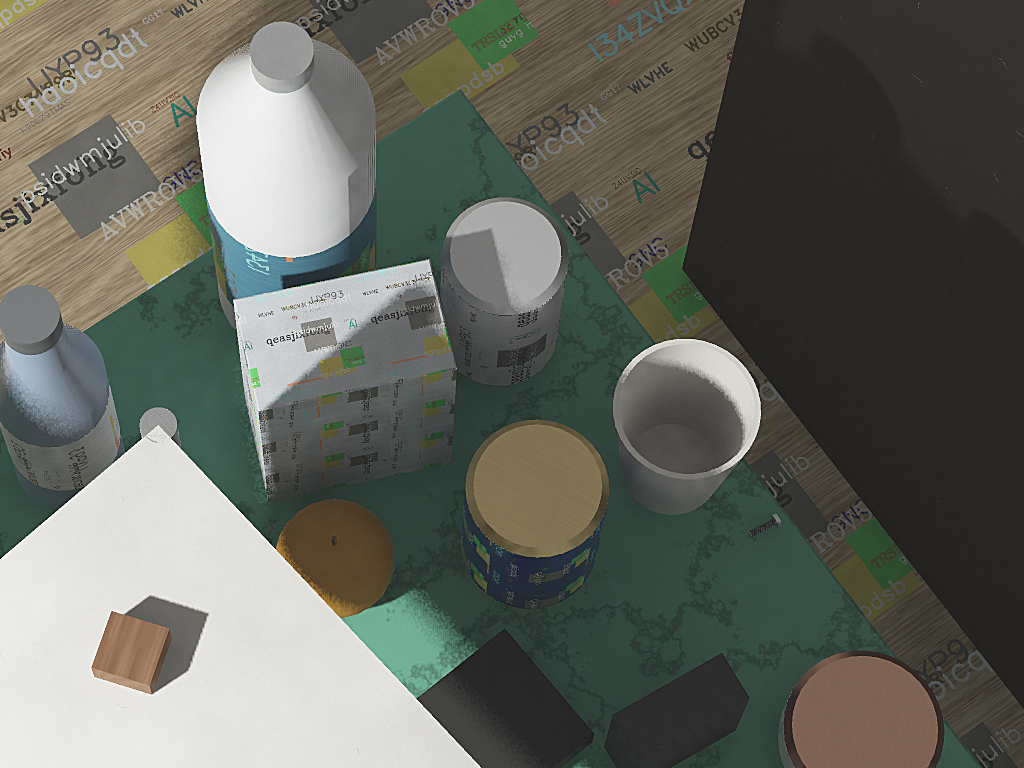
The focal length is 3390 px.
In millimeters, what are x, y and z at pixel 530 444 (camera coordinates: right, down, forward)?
(10, 31, 1745)

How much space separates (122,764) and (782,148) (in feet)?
2.932

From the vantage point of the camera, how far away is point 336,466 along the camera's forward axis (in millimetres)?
1812

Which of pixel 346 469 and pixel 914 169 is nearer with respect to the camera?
pixel 346 469

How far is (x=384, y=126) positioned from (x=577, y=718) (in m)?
0.939

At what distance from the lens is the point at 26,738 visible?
1.503 m

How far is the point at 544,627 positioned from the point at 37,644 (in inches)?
15.22

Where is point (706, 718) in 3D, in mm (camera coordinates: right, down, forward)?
(100, 171, 1737)

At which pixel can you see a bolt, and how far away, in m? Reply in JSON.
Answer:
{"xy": [766, 525], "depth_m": 1.845}

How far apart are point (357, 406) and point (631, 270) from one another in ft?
2.967

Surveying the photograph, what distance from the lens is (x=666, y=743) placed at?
1.732 m

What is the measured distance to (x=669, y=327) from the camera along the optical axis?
2.594 meters

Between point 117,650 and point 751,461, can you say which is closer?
point 117,650

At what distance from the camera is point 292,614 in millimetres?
1526

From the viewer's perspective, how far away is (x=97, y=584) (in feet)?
5.009

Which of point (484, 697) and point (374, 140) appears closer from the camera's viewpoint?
point (374, 140)

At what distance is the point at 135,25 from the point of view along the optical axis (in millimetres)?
2659

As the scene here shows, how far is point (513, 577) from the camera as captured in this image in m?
1.772
